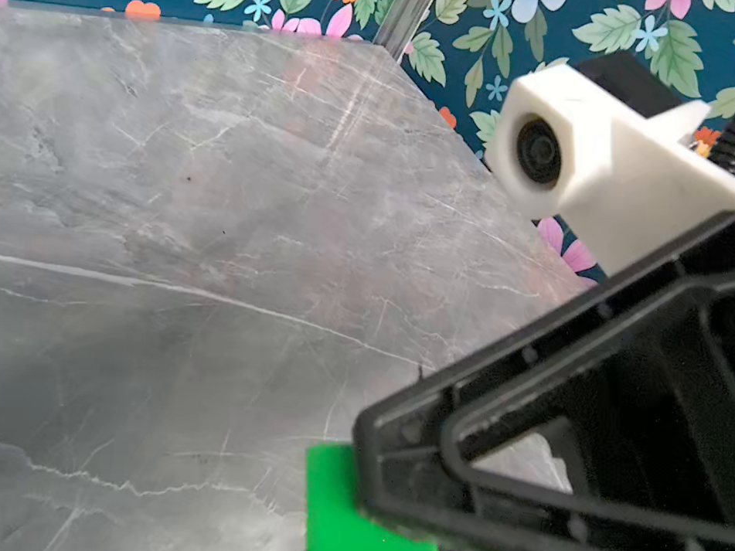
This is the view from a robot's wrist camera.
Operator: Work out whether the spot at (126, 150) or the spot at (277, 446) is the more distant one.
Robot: The spot at (126, 150).
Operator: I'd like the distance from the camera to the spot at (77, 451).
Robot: 9.5 inches.
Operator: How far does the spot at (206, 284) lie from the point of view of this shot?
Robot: 13.0 inches.
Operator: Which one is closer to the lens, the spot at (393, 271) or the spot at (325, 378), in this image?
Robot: The spot at (325, 378).
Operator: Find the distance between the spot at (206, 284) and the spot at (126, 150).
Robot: 4.4 inches.
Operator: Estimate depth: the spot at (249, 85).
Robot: 19.0 inches.
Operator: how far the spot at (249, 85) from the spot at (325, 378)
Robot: 11.1 inches.
